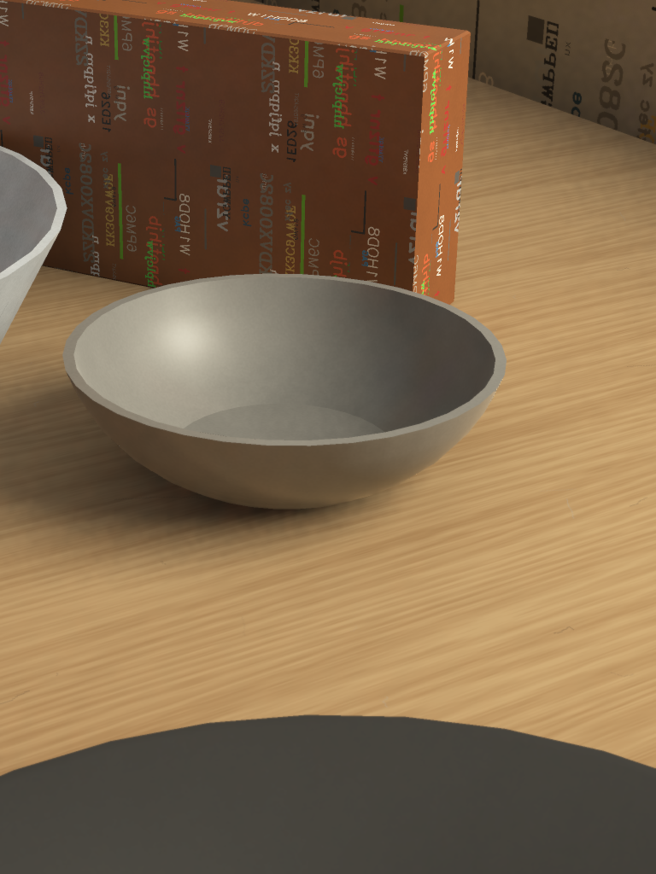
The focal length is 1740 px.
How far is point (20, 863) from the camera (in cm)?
30.6
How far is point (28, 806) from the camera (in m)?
0.315
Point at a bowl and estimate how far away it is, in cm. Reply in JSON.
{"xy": [284, 384], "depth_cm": 51.9}
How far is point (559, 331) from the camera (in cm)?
58.4
